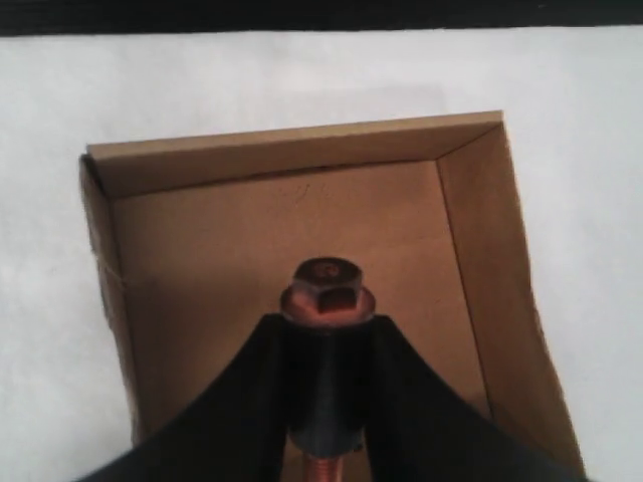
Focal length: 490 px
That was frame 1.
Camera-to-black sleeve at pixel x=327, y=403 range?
10.2 cm
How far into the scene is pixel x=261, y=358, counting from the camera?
9.2 cm
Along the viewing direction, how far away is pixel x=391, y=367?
9.0 cm
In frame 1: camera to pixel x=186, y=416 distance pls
7.4 cm
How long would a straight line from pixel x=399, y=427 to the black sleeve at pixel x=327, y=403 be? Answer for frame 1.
3.0 cm
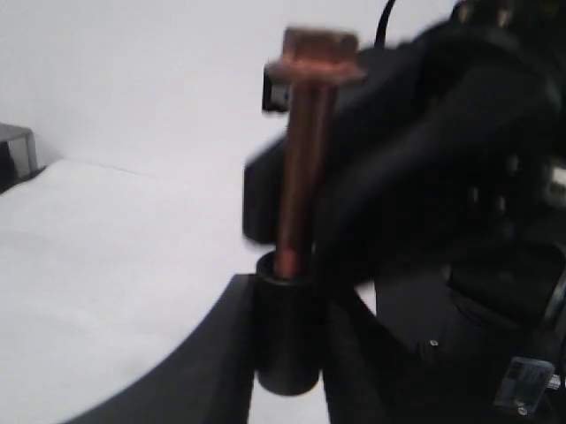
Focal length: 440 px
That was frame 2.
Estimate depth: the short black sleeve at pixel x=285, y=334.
10.2 cm
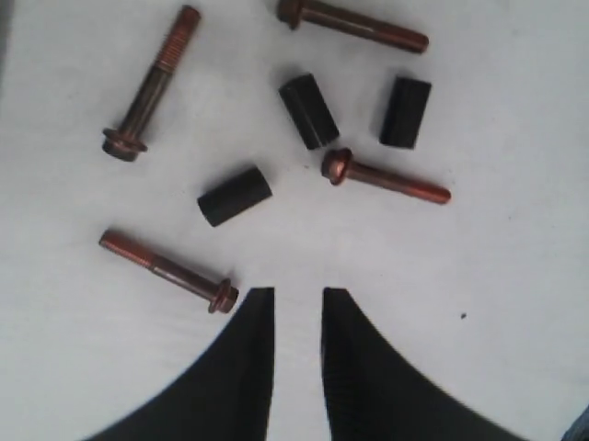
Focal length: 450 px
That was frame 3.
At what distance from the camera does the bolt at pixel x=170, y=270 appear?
24.0 cm
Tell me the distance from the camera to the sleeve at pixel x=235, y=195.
22.7 cm
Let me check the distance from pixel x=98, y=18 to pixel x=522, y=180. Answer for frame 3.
24.7 cm
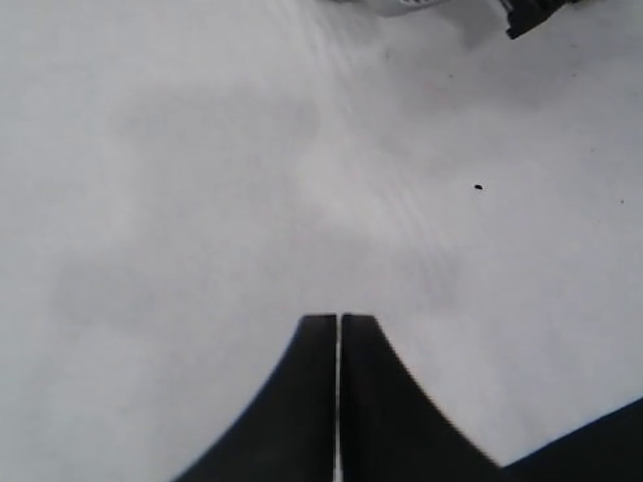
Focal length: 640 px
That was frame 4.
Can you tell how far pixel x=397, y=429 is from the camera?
8.0 cm
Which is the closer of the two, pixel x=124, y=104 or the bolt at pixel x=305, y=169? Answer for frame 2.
the bolt at pixel x=305, y=169
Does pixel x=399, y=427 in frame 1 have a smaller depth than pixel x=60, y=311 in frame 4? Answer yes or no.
yes
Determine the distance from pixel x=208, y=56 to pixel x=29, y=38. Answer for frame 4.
9.4 cm
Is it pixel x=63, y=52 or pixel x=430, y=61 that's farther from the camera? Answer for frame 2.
pixel x=63, y=52
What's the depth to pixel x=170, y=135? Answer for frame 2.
73.3 cm
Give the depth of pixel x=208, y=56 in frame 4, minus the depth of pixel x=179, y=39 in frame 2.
-33.1 cm
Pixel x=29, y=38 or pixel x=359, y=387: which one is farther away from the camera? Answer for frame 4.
pixel x=29, y=38
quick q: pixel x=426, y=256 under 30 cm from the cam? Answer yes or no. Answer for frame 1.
yes
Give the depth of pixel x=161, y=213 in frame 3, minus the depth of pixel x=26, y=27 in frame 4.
-9.4 cm
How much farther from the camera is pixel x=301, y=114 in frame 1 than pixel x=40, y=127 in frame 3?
3.6 cm
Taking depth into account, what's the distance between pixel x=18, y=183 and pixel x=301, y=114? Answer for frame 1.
12.9 cm
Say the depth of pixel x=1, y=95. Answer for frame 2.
76.6 cm
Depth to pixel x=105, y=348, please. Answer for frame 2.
45.0 cm
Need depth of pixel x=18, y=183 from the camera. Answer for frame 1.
20.0 cm
